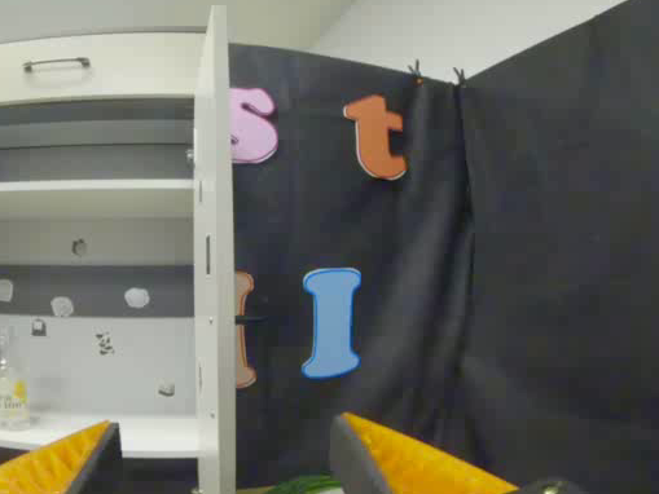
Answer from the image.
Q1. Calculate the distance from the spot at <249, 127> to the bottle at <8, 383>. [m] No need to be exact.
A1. 0.84 m

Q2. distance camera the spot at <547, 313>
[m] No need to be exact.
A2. 0.98 m

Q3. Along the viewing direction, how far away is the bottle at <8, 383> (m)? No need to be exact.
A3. 0.50 m

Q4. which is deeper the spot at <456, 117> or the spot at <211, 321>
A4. The spot at <456, 117>

